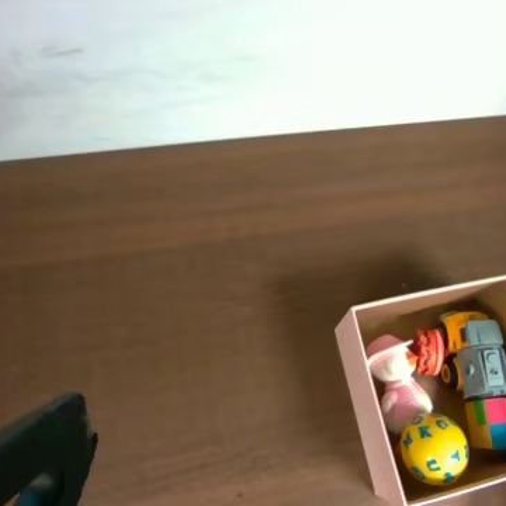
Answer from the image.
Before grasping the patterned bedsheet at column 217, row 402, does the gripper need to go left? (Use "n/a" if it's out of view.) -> n/a
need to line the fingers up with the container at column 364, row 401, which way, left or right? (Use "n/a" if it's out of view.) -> right
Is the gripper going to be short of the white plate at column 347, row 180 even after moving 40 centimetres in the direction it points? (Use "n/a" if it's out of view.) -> n/a
